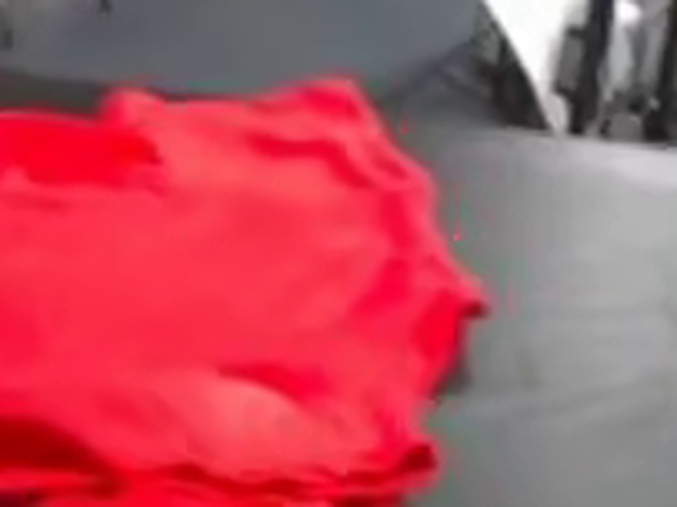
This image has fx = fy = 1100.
The camera sees the spot at x=71, y=98 at a depth of 61.3 cm.
The range from the camera to the spot at x=595, y=188 is 53.4 cm.
Checking the spot at x=601, y=21 against the spot at x=48, y=38, the one with less depth is the spot at x=601, y=21.
Between the spot at x=195, y=445 and the spot at x=168, y=495, the distance is 1.6 cm.
